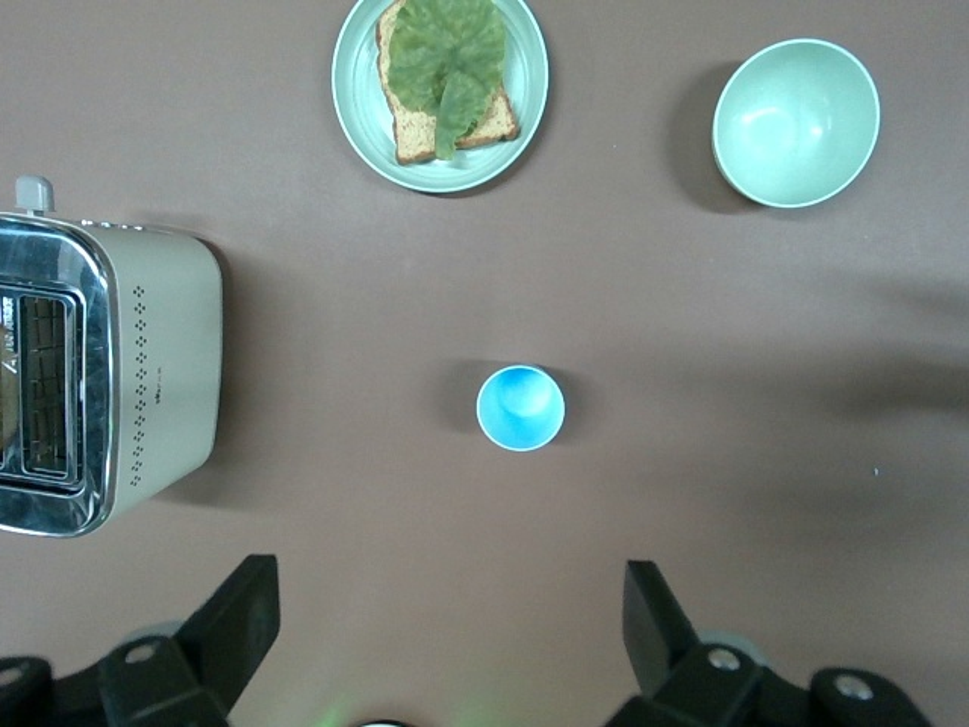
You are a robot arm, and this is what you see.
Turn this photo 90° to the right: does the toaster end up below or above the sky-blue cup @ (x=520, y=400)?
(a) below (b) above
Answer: b
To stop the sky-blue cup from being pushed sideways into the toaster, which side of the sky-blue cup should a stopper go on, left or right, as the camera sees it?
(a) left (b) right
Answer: a
